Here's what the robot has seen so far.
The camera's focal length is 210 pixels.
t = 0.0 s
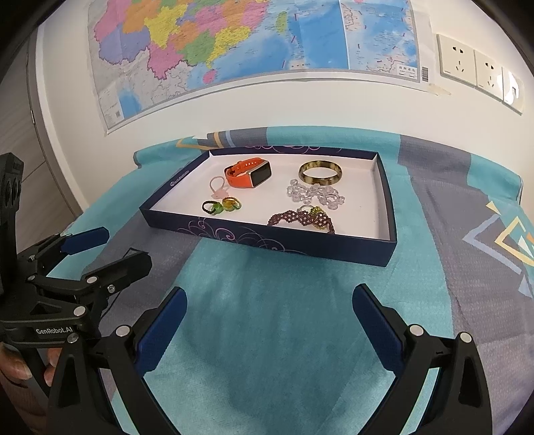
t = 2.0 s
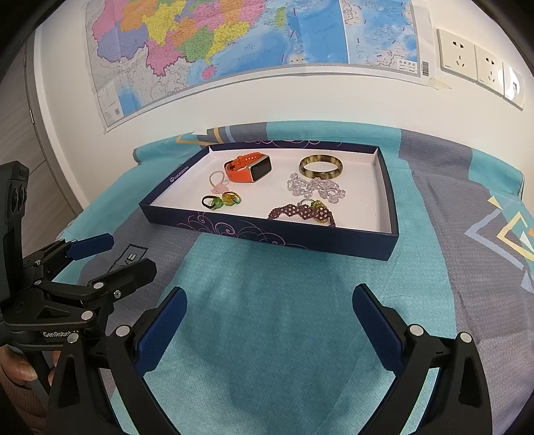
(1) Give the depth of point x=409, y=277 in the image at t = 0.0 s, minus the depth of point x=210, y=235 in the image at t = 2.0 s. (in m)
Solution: -0.071
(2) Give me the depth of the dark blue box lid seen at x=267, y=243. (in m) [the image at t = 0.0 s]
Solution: 0.186
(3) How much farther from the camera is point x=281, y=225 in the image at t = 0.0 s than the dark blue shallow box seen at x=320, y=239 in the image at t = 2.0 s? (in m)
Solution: 0.050
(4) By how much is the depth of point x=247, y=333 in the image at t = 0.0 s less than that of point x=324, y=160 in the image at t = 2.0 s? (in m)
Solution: 0.154
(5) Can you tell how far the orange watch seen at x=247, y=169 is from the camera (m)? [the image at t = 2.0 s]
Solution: 0.258
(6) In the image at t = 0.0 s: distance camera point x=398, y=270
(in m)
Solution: 0.150
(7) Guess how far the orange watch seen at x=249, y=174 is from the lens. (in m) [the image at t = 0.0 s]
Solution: 0.260
